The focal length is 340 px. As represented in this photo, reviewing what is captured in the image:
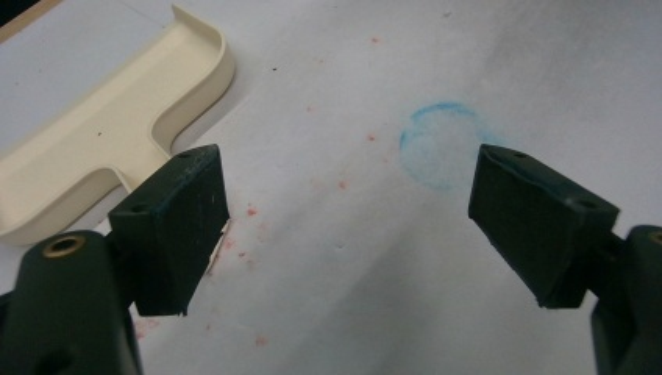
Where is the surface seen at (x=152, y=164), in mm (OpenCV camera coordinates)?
(-101, -13, 192)

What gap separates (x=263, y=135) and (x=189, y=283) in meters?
0.116

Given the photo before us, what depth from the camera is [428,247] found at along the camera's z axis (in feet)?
0.447

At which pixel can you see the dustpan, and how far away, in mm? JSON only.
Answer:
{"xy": [100, 133], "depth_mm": 216}

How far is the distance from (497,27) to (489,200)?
140mm

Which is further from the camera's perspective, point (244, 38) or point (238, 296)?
point (244, 38)

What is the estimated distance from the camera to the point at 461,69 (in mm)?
176

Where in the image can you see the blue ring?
(442, 144)

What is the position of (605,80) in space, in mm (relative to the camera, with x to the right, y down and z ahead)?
(127, -49, 154)

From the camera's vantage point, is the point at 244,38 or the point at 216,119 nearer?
the point at 216,119

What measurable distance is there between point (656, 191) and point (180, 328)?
0.648ft

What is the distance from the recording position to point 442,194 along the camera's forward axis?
0.146 m

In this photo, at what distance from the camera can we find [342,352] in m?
0.125

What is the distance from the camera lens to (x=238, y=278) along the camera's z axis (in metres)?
0.148

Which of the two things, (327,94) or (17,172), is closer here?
(327,94)

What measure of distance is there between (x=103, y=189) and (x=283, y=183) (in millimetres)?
101

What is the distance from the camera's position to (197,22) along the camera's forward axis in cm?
22.7

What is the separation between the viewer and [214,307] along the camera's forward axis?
144mm

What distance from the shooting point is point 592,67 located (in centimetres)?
15.9
